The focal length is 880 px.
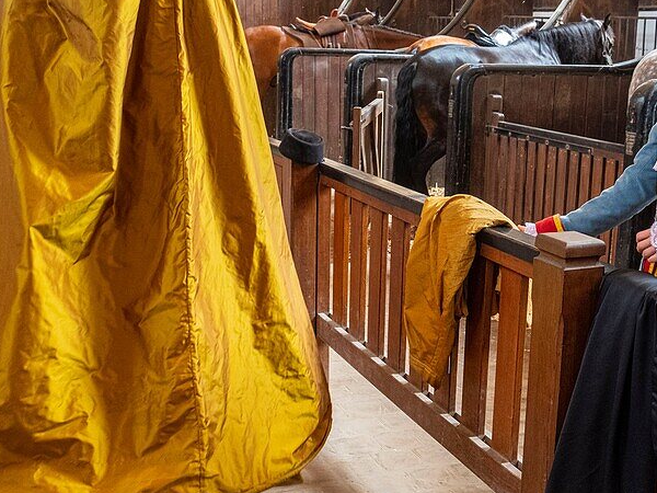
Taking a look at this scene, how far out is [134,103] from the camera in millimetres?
1901

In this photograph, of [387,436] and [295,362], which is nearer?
[295,362]

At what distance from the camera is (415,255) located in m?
2.19

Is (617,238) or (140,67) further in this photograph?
(617,238)

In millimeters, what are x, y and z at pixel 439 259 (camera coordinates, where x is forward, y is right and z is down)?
(2111, 268, 30)

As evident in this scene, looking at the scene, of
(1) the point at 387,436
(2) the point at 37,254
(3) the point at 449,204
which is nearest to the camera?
(2) the point at 37,254

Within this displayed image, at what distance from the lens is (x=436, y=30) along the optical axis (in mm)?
10913

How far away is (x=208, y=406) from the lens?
6.11 feet

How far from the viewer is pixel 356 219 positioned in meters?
2.80

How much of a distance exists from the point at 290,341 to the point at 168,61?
661 mm

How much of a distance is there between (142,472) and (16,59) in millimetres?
866

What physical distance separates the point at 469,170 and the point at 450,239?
272 cm

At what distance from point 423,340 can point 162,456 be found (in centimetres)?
71

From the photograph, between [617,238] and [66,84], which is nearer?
[66,84]

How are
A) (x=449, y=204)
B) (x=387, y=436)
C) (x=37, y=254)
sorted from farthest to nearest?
(x=387, y=436) > (x=449, y=204) > (x=37, y=254)

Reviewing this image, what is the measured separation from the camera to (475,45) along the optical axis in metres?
6.17

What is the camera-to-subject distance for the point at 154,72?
190 cm

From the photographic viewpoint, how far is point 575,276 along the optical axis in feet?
5.39

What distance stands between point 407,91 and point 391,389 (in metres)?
3.54

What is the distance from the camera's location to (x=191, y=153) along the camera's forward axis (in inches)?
74.2

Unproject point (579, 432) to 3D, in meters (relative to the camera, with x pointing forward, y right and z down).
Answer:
(1.58, 0.46, 0.34)

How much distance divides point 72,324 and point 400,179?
4472mm

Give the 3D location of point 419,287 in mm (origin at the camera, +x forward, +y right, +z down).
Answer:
(2188, 228, 102)
